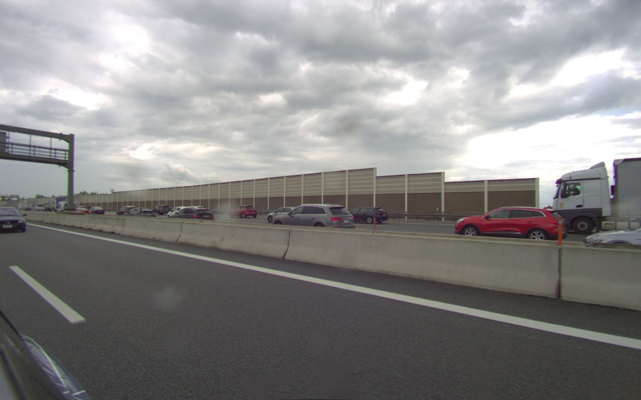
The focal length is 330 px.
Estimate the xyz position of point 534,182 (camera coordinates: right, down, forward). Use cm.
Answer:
(1877, -135, 2851)

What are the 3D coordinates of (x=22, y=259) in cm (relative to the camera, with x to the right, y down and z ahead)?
(-850, 170, 966)

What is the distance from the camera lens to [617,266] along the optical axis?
4762 mm

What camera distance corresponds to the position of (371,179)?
39.4m

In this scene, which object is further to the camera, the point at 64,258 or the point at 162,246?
the point at 162,246

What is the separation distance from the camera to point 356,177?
4081cm

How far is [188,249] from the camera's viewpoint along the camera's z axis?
38.5 ft

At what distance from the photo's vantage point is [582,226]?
5057mm

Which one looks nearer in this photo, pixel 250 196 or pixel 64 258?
pixel 64 258

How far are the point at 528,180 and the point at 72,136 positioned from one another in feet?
140

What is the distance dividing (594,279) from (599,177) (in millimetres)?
17351

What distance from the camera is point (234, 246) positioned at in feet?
34.3

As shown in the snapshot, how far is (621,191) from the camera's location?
56.8ft

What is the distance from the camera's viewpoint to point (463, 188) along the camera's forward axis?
32.4 m

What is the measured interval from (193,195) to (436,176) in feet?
180

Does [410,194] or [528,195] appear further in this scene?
[410,194]

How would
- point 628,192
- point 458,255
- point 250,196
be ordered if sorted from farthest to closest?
point 250,196, point 628,192, point 458,255

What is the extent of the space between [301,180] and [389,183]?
14210mm

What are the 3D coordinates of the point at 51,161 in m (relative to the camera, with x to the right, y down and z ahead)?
(-24.29, -3.33, 30.60)

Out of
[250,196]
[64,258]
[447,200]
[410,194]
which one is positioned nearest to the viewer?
[64,258]

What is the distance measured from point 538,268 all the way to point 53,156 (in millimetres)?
39044

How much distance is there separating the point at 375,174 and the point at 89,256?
3231 centimetres

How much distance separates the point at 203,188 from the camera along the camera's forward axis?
228ft
